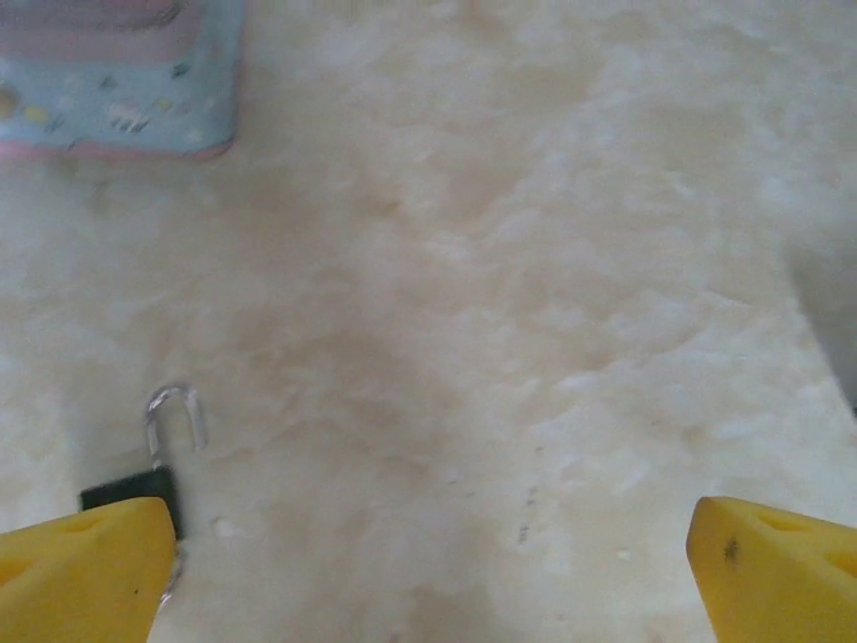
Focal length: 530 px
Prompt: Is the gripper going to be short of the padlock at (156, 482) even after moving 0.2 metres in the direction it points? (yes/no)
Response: No

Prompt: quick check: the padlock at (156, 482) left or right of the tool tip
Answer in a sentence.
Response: With respect to the fingers, the padlock at (156, 482) is located on the left.

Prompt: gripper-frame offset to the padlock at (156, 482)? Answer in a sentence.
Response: The fingertips will meet the padlock at (156, 482) after a gripper-frame move of 0.103 metres to the left, 0.066 metres down and 0.083 metres forward.

